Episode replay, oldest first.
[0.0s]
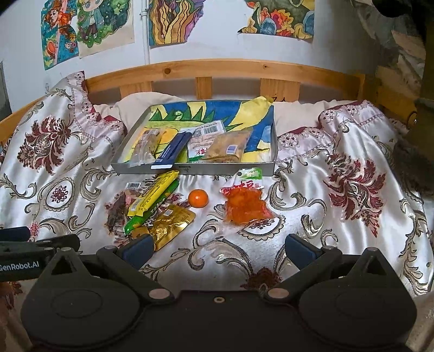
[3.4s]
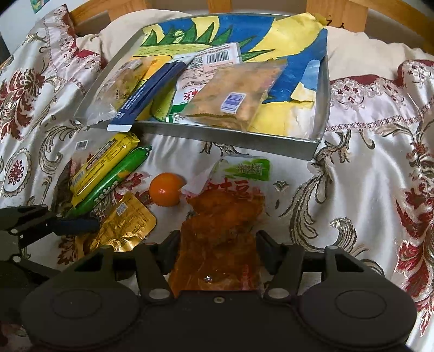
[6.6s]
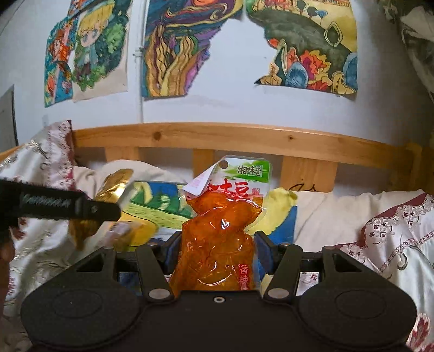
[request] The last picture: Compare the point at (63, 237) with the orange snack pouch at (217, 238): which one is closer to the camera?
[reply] orange snack pouch at (217, 238)
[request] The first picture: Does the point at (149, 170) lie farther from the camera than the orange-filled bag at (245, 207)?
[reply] yes
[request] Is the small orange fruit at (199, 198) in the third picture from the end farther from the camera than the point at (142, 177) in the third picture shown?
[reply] no
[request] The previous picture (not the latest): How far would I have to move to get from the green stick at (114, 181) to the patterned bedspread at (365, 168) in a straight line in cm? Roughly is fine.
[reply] 27
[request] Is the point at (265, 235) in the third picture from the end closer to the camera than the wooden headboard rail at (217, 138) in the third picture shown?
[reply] yes
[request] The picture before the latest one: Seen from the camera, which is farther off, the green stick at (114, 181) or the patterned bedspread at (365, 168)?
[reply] green stick
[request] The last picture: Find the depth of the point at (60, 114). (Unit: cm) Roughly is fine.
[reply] 57
